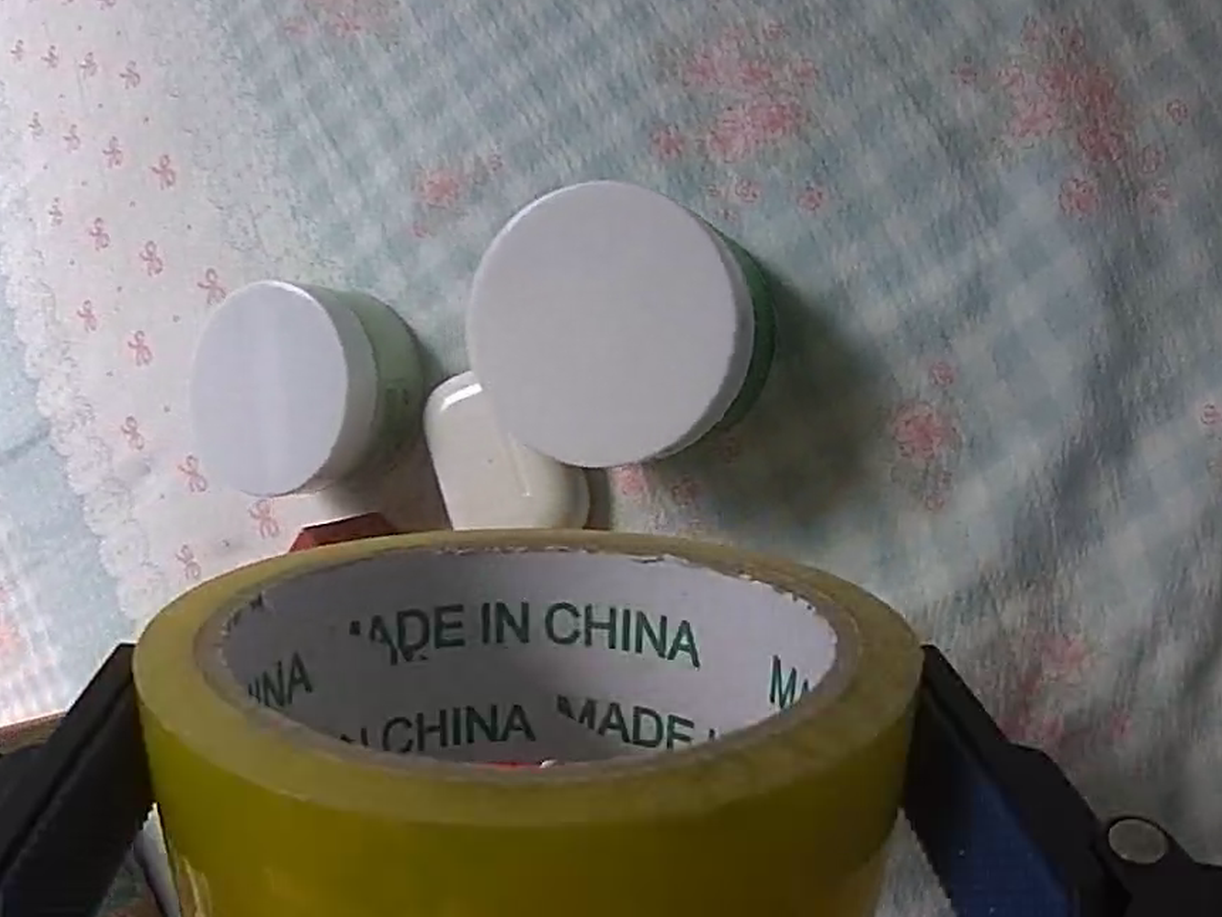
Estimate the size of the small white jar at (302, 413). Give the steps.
Physical size ≈ 6.4 cm
Edges: (290, 493), (321, 290)
Apparent size = √((321 − 290)² + (493 − 290)²) = 205 px
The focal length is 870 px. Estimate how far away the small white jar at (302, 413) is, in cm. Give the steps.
Depth = focal length × physical size ÷ apparent size = 870 × 6.4 ÷ 205 = 27.2 cm
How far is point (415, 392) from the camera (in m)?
0.284
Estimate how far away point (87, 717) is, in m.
0.093
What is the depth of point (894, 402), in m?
0.219
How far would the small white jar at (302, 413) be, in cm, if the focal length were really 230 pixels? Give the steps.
Depth = focal length × physical size ÷ apparent size = 230 × 6.4 ÷ 205 = 7.2 cm
